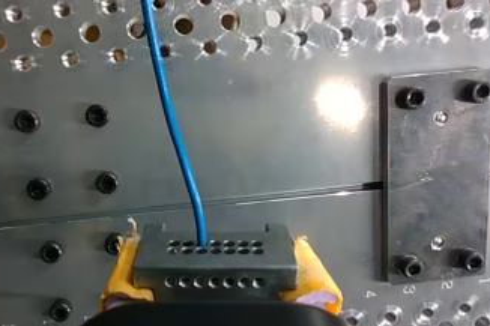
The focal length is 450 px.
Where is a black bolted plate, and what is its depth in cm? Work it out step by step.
Position in the image: (439, 173)
Endpoints: (437, 71), (437, 278)
Size in pixels = 278 - 71 = 207 px
Actual size ~ 9.9 cm
Distance = focal length * actual size / size in pixels = 450 * 9.9 / 207 = 21.5 cm
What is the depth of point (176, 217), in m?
0.215
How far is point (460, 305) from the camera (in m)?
0.234
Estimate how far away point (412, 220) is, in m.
0.218
